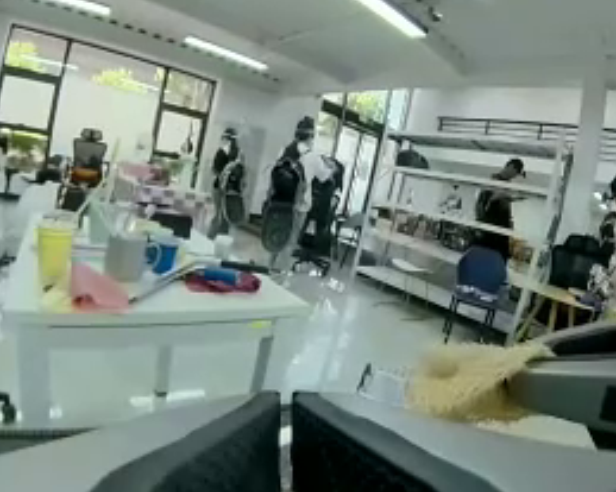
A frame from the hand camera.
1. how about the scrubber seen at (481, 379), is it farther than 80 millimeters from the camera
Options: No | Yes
Yes
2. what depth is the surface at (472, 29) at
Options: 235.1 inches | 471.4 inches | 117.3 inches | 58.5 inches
117.3 inches
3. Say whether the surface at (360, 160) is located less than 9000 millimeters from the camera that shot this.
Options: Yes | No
Yes
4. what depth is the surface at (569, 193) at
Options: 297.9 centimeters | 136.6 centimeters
297.9 centimeters
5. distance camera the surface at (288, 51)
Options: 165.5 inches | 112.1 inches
165.5 inches
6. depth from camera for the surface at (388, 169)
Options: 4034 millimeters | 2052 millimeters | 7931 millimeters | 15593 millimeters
4034 millimeters
